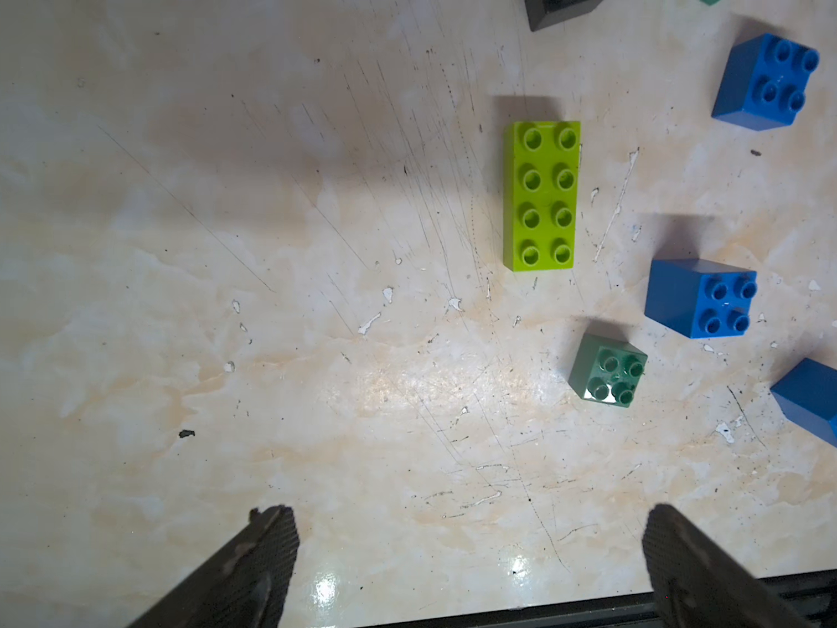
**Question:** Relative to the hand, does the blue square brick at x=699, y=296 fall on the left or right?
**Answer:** right

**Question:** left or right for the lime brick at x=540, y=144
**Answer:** right

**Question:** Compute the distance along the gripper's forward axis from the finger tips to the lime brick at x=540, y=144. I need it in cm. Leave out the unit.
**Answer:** 11.7

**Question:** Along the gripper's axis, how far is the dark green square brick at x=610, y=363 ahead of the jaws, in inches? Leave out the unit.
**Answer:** 4.4

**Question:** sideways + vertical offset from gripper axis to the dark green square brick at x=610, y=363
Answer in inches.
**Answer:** 3.2 to the right and 1.0 down

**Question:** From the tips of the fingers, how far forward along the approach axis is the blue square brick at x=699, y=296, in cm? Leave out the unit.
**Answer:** 10.5

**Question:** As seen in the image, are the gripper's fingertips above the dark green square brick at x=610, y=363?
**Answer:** no

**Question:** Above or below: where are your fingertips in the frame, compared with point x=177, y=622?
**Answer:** above

